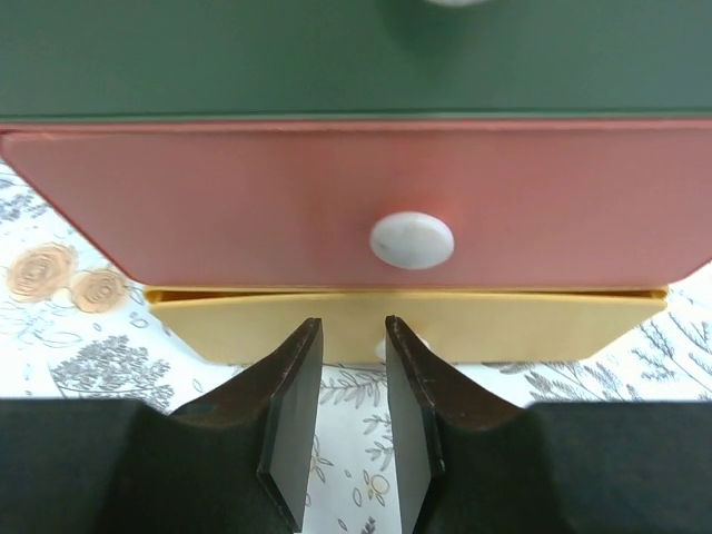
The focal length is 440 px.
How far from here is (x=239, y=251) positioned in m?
0.127

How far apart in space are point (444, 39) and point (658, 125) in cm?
4.3

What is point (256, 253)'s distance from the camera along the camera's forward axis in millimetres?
128

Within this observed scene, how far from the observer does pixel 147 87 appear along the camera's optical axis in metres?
0.086

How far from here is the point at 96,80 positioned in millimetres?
87

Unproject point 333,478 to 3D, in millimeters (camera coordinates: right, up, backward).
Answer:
(-10, -90, -190)

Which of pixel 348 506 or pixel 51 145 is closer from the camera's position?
pixel 51 145

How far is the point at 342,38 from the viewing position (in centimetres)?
8.7

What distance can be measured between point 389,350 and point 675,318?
185mm

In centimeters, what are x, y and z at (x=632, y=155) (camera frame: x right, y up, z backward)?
(5.5, 2.3, -8.6)

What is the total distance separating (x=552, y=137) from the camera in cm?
8.4

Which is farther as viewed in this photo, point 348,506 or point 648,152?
point 348,506

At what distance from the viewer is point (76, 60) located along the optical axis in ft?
0.291

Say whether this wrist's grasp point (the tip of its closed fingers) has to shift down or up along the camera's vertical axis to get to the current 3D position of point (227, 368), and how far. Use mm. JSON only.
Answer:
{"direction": "down", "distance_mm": 29}

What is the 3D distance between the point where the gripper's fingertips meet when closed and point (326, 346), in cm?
4.5

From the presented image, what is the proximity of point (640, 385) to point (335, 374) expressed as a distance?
14.6 cm

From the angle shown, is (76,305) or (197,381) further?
(76,305)

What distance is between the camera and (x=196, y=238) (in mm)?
122

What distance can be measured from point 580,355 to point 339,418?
11.3 centimetres

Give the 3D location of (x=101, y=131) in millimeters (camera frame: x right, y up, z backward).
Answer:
(-51, 28, -87)

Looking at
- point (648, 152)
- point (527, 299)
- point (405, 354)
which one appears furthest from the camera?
point (527, 299)

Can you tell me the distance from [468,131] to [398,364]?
5.4cm

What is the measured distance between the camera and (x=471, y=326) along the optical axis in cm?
17.0

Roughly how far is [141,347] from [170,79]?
0.171 m

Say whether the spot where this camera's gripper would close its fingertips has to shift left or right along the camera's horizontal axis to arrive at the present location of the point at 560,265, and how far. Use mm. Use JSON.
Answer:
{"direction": "right", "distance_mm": 60}

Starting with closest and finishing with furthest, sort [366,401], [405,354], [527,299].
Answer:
[405,354]
[527,299]
[366,401]

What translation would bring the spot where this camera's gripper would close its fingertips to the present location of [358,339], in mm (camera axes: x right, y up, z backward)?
(2, -9, -35)
